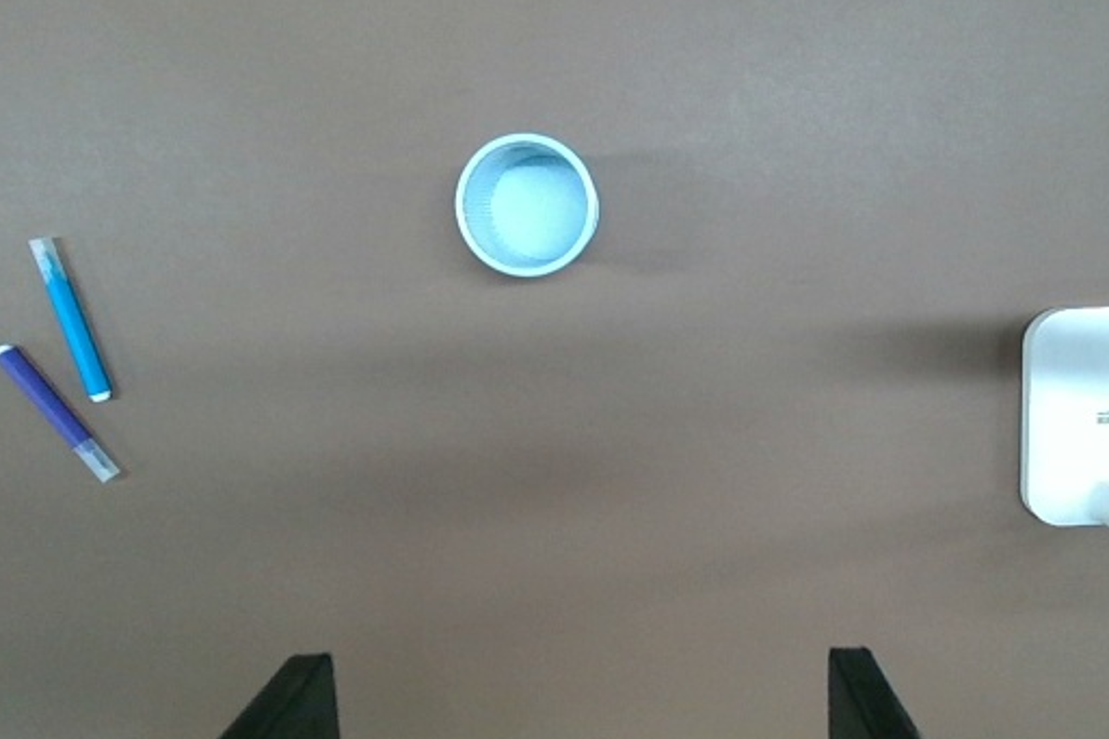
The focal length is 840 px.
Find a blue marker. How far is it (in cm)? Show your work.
Location: (44, 249)
Edge pixels: (40, 239), (102, 400)
Apparent size = sqrt((102 - 40)^2 + (400 - 239)^2) = 173 px
Actual size ≈ 13.2 cm
Depth = focal length * actual size / apparent size = 840 * 13.2 / 173 = 64.1 cm
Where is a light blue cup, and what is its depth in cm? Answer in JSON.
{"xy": [526, 193], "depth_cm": 61.7}
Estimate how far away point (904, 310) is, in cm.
63.0
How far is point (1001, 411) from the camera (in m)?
0.64
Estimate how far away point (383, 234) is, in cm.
63.4
